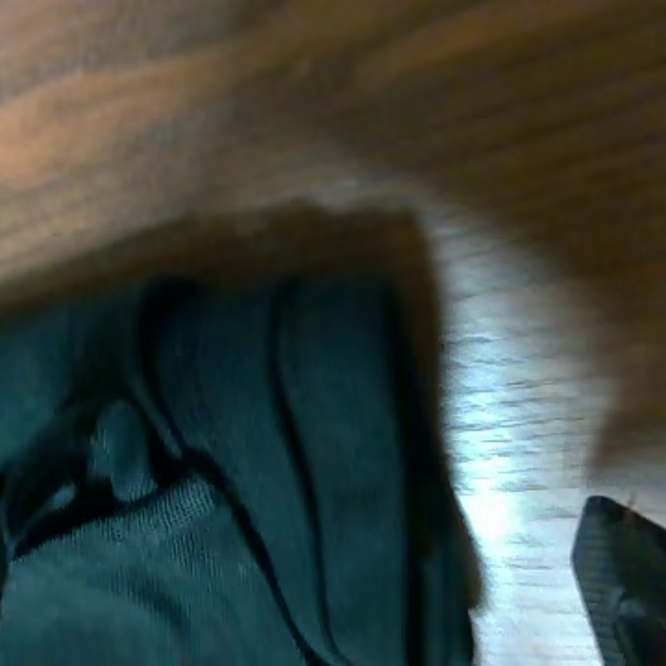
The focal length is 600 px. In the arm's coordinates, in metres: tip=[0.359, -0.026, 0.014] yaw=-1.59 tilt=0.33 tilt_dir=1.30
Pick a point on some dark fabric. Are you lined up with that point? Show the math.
Dark fabric: pixel (235, 548)
Where the gripper would land: (322, 473)
Gap right in the image ≈ -0.018 m
Gap up in the image ≈ -0.022 m
Image right, in the arm's axes = (cos(yaw), sin(yaw)) = (cos(-1.59), sin(-1.59)) = (-0.019, -1.000)
Image up, in the arm's axes = (-sin(yaw), cos(yaw)) = (1.000, -0.019)
Move = gap right × image right + gap up × image up = -0.018 × (-0.019, -1.000) + (-0.022) × (1.000, -0.019) = (-0.022, 0.018) m
New position = tip + move = (0.359, -0.026) + (-0.022, 0.018) = (0.337, -0.008) m
Length of the move = √((-0.022)² + 0.018²) = 0.028 m
Lined up (within 0.02 m)? 0.028 ≥ 0.02, so no
